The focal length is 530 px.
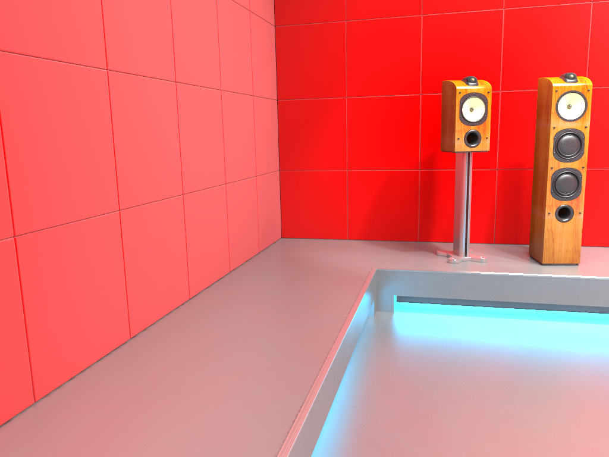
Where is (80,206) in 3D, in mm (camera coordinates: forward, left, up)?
(1732, 735, 71)

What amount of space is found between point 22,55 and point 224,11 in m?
1.55

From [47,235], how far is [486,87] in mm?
2362

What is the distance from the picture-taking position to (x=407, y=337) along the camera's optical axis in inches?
104

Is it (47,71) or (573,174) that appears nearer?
(47,71)

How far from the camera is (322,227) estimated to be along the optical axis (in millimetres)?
3840

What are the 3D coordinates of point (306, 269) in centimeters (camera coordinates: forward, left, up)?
(302, -1, -23)

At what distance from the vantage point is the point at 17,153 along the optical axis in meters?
1.47

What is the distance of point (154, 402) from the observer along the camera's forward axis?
5.07 feet

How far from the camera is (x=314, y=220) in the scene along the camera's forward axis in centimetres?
385

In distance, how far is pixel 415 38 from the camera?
345cm

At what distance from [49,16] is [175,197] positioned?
0.94 meters

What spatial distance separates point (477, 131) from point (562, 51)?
89 centimetres

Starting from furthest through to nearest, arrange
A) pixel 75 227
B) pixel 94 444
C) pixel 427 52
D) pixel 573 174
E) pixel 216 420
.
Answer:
pixel 427 52 → pixel 573 174 → pixel 75 227 → pixel 216 420 → pixel 94 444

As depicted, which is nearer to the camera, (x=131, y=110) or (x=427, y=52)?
(x=131, y=110)

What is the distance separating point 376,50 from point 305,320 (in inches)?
83.2

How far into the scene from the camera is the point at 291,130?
12.4 feet

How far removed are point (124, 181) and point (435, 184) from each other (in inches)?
88.7

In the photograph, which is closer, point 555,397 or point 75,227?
point 75,227

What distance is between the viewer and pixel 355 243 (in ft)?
12.1

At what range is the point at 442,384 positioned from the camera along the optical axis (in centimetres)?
214

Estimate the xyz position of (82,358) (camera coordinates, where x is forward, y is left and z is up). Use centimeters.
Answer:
(176, 74, -43)

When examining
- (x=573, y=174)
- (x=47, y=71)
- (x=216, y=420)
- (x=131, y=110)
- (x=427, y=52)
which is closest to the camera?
(x=216, y=420)
